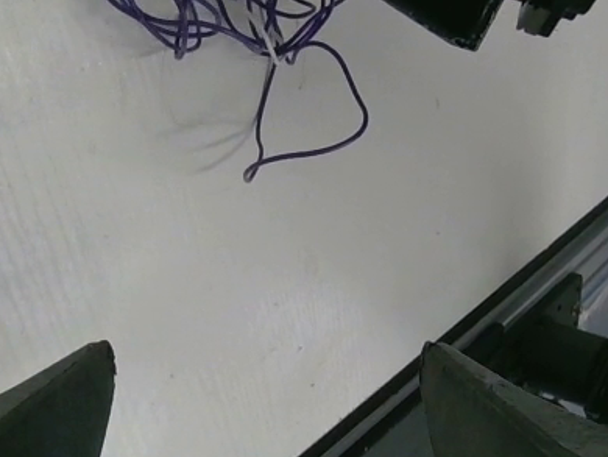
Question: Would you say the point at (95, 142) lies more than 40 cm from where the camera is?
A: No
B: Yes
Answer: A: No

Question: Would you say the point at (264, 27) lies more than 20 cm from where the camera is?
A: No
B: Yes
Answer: B: Yes

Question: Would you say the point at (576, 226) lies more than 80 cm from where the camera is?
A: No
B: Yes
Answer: A: No

